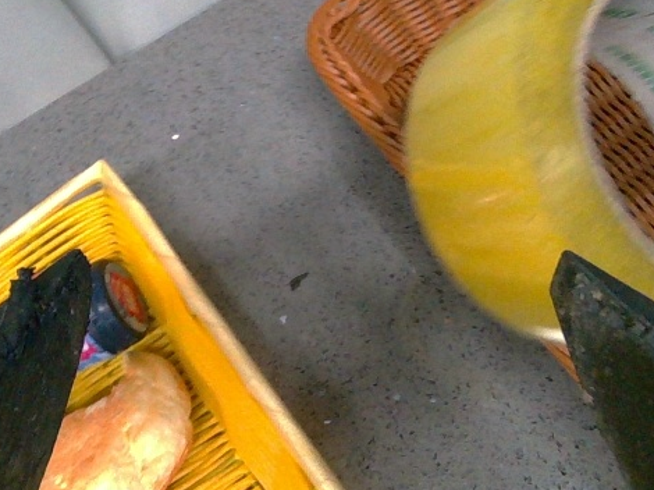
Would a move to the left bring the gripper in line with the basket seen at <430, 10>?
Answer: no
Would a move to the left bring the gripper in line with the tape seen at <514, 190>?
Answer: no
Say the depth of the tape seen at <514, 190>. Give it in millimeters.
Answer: 155 millimeters
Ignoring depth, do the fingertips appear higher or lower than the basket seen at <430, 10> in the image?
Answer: lower
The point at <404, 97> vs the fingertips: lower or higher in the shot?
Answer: higher
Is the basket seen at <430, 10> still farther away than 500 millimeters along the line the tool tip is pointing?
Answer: no
